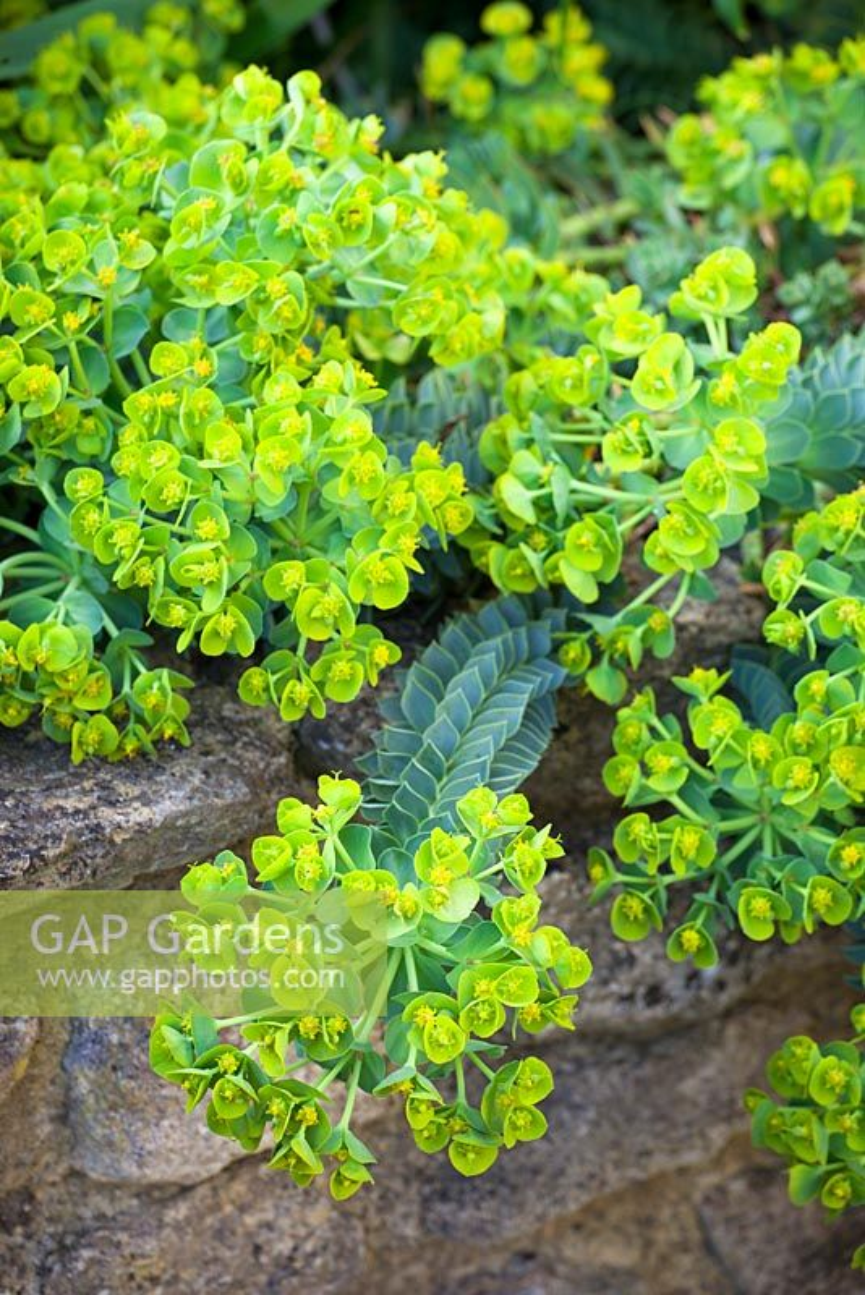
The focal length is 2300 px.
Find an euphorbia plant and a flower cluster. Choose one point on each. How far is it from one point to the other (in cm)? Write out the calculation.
Euphorbia plant: at (418, 917), depth ≈ 63.4 cm
Flower cluster: at (632, 462), depth ≈ 71.4 cm
Difference in the image plane ≈ 14.8 cm
Depth difference = 71.4 - 63.4 = 8.0 cm
Distance = sqrt(difference in the image plane^2 + depth difference^2) = sqrt(14.8^2 + 8.0^2) = 16.8 cm
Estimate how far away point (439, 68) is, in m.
0.973
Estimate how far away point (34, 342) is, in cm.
71.5
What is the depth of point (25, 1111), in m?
0.727
